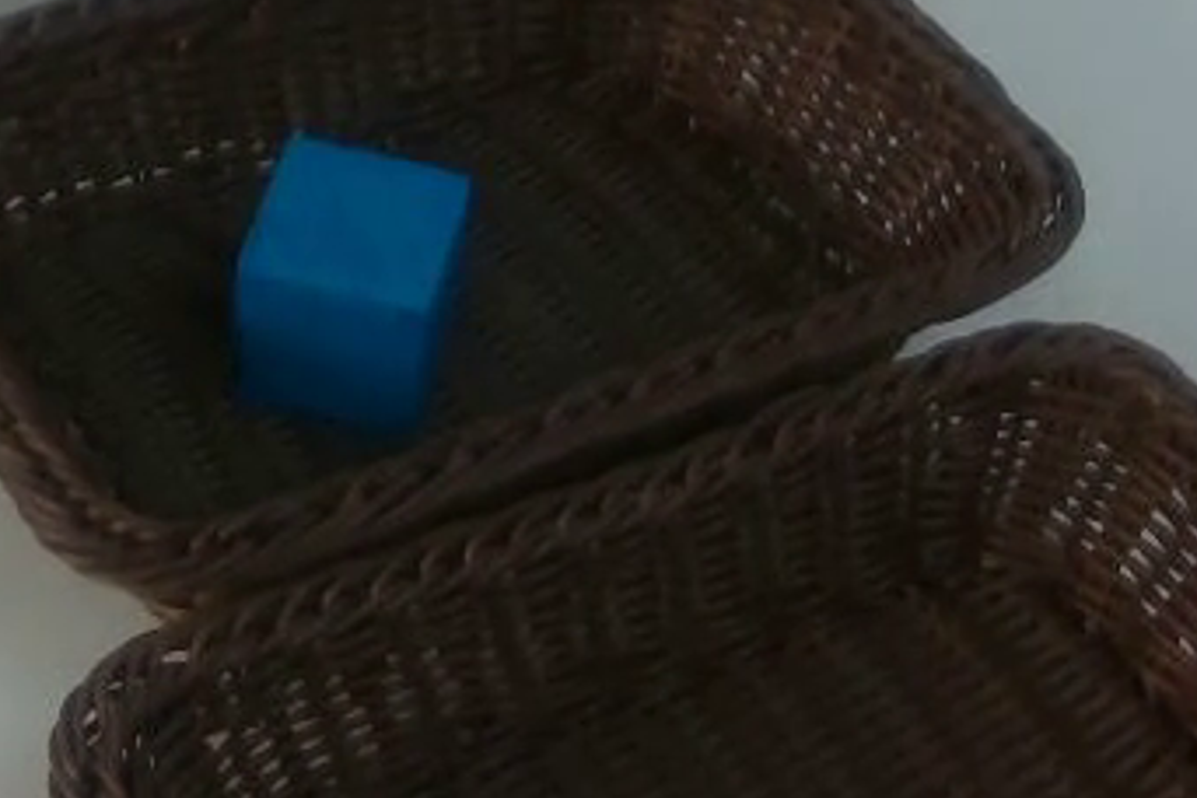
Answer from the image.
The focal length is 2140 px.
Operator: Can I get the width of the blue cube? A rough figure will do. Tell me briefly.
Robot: 0.05 metres, roughly.
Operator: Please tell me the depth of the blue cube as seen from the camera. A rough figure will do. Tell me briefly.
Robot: About 0.53 metres.
